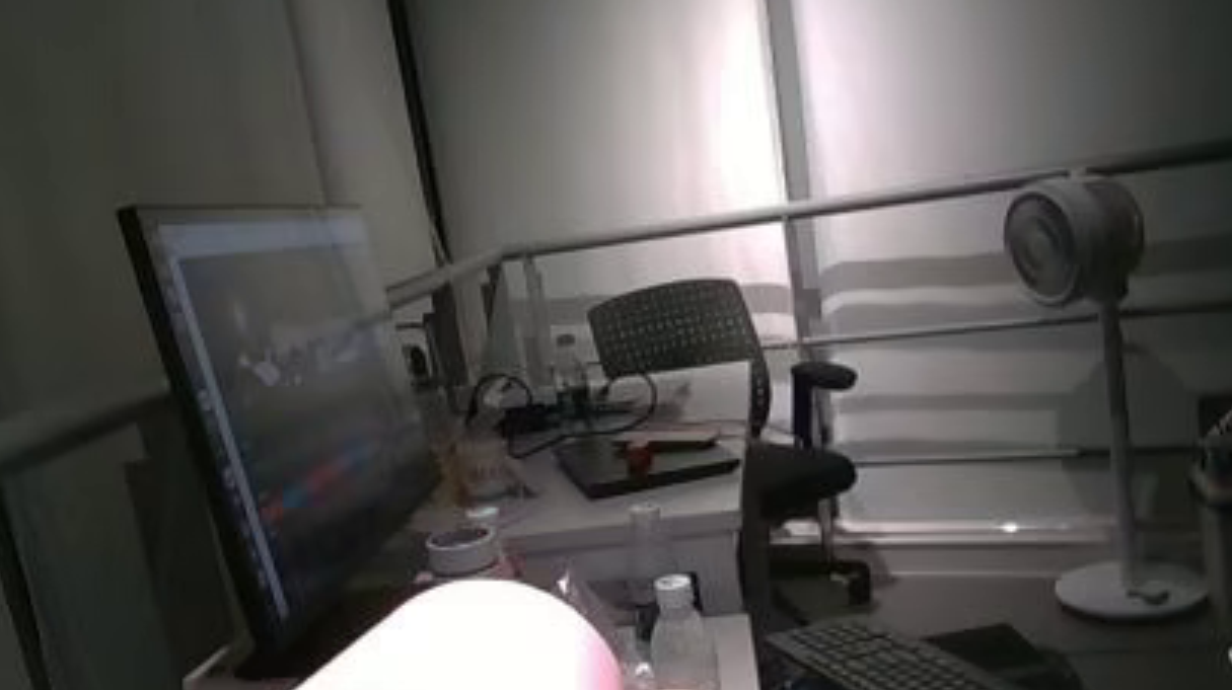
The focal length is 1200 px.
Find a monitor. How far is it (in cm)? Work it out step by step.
Position in the image: (278, 414)
Edge pixels: (236, 209), (353, 577)
Span in pixels = sqrt((353 - 236)^2 + (577 - 209)^2) = 386 px
True span: about 36.3 cm
Depth = focal length * true span / span in pixels = 1200 * 36.3 / 386 = 112.8 cm
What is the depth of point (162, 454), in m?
1.263
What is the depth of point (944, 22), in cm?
268.3
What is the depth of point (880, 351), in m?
2.952
